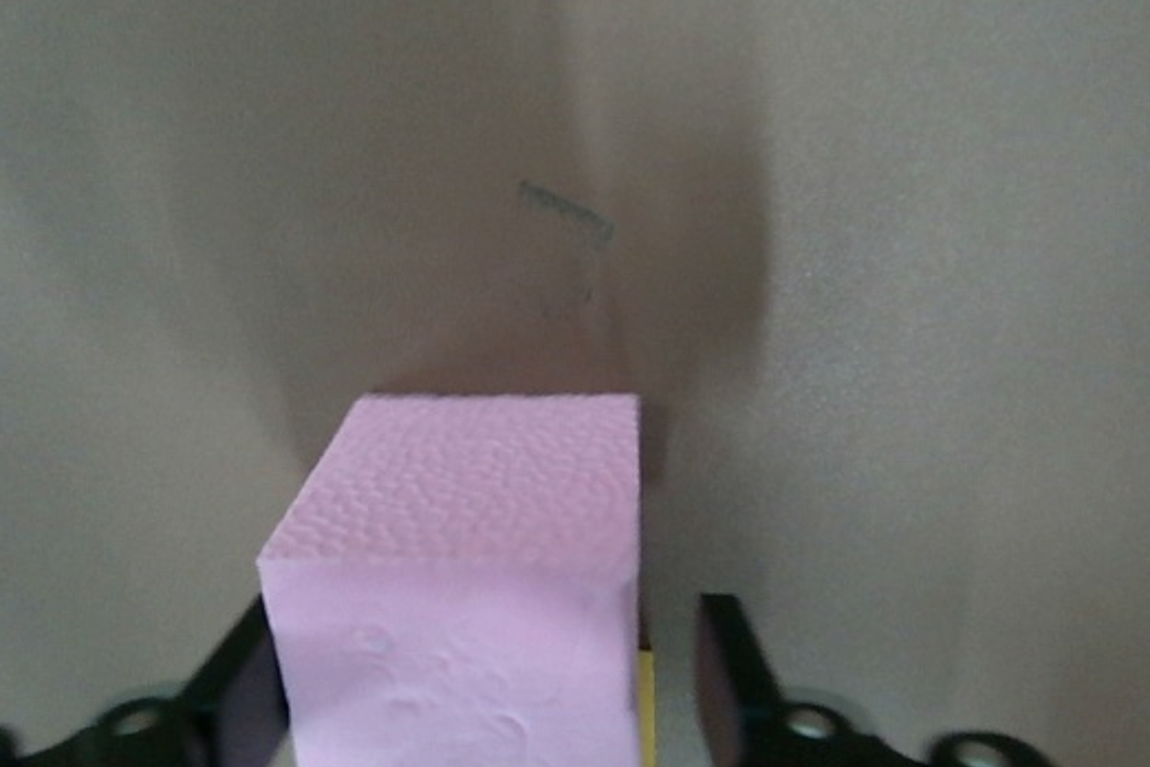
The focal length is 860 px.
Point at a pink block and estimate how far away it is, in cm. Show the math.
Pixel: (448, 569)
Opposite edges: (272, 629), (636, 625)
Apparent size = √((636 - 272)² + (629 - 625)²) = 364 px
Actual size ≈ 5.7 cm
Depth = focal length · actual size / apparent size = 860 · 5.7 / 364 = 13.5 cm
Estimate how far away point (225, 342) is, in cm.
18.3
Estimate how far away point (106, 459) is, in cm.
19.7
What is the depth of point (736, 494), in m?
0.19
